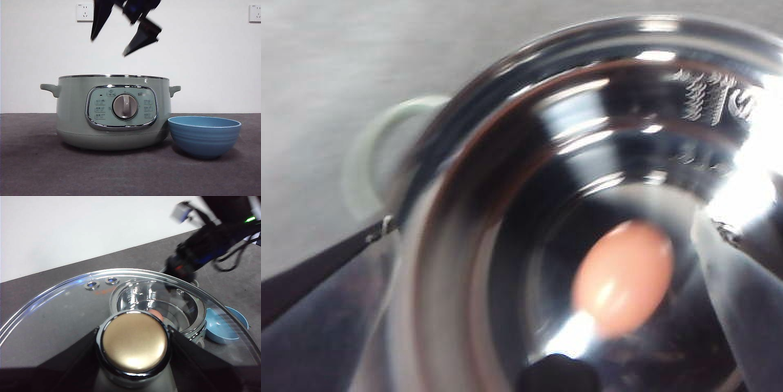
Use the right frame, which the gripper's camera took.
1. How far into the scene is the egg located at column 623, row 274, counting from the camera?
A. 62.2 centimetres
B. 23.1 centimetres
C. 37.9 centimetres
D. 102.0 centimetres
B
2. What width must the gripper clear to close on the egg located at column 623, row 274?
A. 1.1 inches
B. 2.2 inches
B
